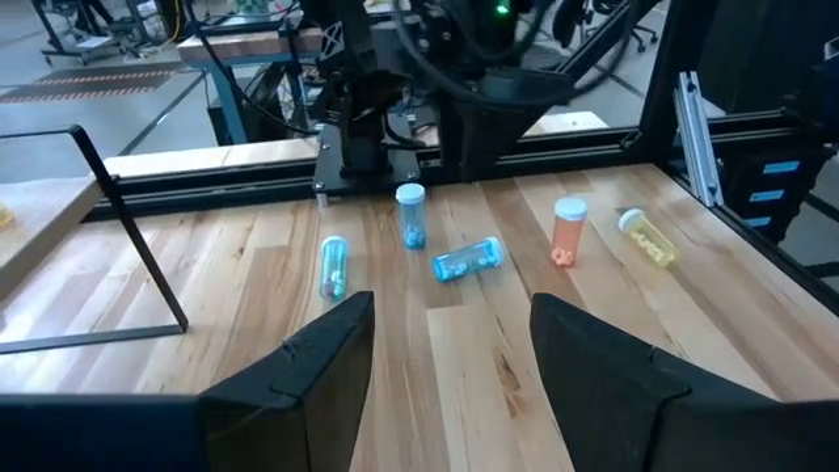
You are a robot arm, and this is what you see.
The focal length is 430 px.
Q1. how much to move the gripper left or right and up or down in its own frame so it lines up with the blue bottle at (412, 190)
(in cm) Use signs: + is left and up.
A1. 2.1, -3.7

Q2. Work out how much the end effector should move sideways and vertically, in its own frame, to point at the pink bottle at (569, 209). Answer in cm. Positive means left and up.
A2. -11.2, -4.2

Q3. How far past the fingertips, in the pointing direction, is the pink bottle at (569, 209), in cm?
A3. 24.6

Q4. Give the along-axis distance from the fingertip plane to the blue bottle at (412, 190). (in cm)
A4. 29.0

